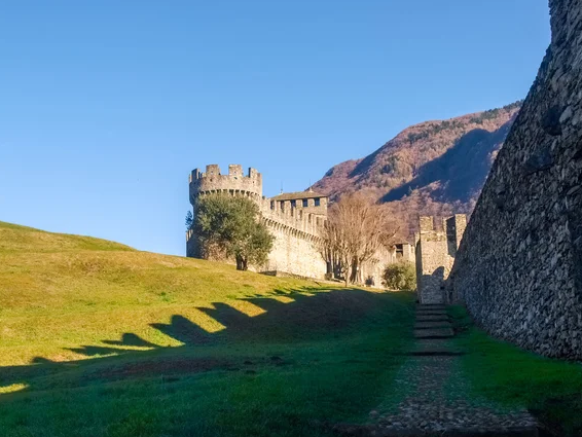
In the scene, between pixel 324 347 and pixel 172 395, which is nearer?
pixel 172 395

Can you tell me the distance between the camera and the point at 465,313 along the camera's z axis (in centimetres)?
2439

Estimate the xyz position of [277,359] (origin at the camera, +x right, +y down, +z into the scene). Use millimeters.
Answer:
(-310, 3153, 13099)

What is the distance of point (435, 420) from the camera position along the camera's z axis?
582cm

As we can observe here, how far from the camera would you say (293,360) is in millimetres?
12776

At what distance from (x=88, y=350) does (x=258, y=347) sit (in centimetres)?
515

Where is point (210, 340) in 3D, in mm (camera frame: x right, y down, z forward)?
(-2748, 4169, 19965)

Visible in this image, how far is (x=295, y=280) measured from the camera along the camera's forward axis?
1799 inches

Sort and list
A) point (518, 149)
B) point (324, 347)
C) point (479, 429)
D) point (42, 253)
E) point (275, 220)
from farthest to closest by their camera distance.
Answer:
1. point (275, 220)
2. point (42, 253)
3. point (324, 347)
4. point (518, 149)
5. point (479, 429)

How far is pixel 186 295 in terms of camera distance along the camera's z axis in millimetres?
29102

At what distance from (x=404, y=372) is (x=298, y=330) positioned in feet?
40.7

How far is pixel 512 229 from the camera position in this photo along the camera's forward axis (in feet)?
41.6

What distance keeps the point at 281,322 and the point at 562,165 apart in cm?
1664

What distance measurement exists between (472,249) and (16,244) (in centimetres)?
3197

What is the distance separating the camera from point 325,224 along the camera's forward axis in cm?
7383

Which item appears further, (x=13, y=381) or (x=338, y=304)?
(x=338, y=304)

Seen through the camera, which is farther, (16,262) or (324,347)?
(16,262)

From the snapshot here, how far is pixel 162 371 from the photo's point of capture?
38.4ft

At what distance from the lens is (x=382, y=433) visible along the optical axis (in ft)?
17.9

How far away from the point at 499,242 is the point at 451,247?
2337cm

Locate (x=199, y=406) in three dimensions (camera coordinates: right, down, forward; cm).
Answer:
(-94, 194, 605)

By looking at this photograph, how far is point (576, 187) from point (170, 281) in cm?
2677

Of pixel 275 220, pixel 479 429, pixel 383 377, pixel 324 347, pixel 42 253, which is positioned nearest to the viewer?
pixel 479 429
